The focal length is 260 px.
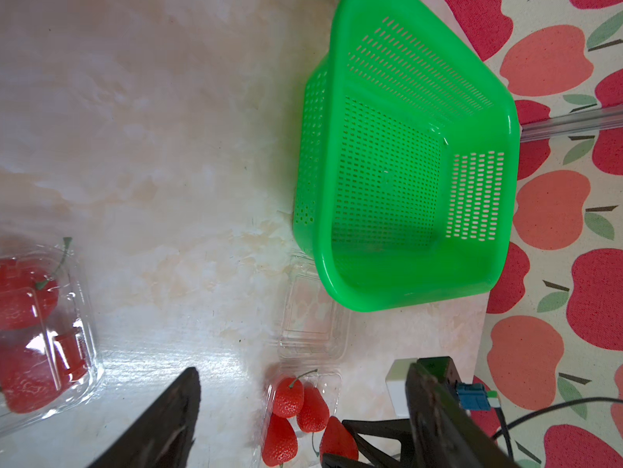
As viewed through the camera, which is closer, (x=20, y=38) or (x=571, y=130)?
(x=20, y=38)

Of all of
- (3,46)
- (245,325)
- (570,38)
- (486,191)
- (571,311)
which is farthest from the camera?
(571,311)

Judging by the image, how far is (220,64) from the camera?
0.766 feet

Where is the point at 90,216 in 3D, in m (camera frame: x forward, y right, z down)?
(0.188, -0.165, -0.012)

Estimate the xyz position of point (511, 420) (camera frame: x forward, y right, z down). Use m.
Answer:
(0.619, 0.450, 0.394)

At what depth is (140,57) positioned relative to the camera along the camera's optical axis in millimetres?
198

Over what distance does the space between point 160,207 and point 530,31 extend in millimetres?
678

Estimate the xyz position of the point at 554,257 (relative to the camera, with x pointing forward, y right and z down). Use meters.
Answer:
(0.633, 0.561, 0.052)

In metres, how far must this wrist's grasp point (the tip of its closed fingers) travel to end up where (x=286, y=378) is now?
0.216

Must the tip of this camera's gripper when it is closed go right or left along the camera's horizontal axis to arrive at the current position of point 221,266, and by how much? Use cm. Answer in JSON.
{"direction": "left", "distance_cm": 8.4}

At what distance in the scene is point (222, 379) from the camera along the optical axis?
26.0 centimetres

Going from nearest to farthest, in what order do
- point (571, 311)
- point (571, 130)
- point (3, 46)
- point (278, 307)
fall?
point (3, 46), point (278, 307), point (571, 311), point (571, 130)

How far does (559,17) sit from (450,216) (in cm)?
36.5

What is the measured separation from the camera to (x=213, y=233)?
0.243m

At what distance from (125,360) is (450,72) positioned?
43.9cm

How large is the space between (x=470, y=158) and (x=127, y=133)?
0.479 meters

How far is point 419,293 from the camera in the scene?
0.279 m

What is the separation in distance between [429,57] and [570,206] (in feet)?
1.934

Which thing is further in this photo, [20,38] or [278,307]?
[278,307]

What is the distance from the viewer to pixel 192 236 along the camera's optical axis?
0.232m

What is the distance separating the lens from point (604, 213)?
1.940 ft

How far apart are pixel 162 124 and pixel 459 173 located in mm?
450

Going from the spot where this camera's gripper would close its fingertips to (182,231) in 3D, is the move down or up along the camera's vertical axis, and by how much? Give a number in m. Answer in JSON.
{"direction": "up", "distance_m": 0.052}

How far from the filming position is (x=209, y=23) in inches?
8.85

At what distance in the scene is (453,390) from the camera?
9.58 inches

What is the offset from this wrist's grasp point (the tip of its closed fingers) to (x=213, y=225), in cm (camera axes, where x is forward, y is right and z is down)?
(14.6, -8.8, -5.7)

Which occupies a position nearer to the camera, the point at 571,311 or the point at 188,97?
the point at 188,97
